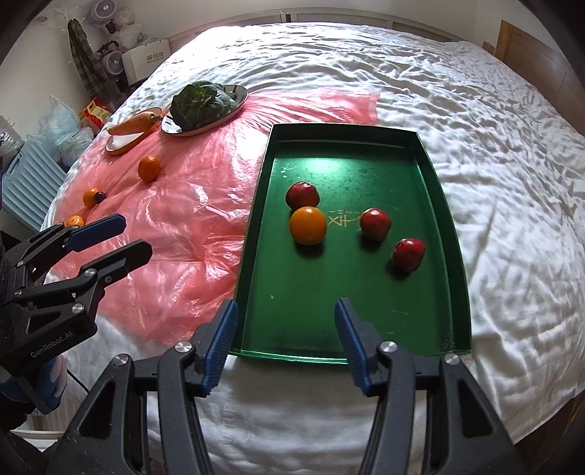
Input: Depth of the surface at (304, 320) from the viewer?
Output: 19.9 cm from the camera.
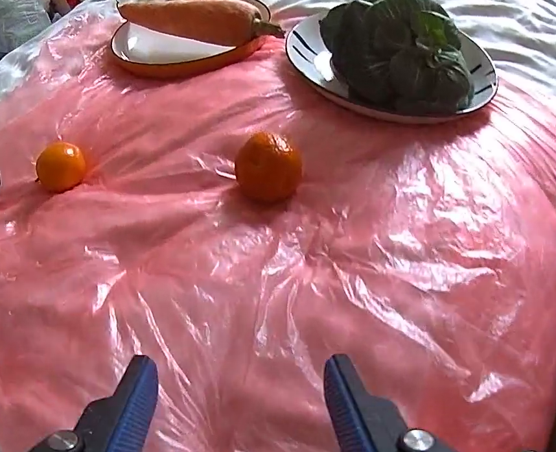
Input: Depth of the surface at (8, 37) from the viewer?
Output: 108.9 cm from the camera.
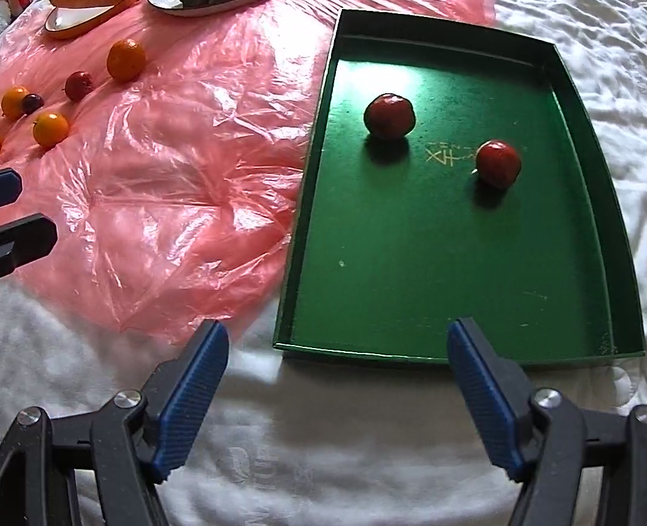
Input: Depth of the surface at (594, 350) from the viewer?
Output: 19.2 cm from the camera.
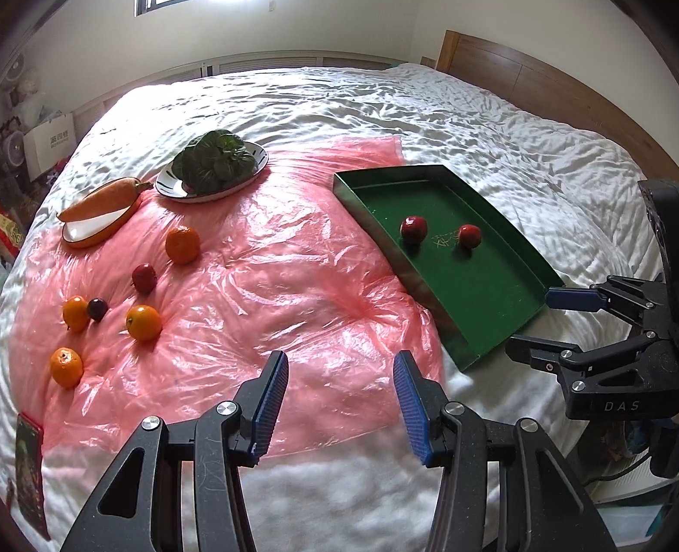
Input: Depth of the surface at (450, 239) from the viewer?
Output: 34.0 cm from the camera.
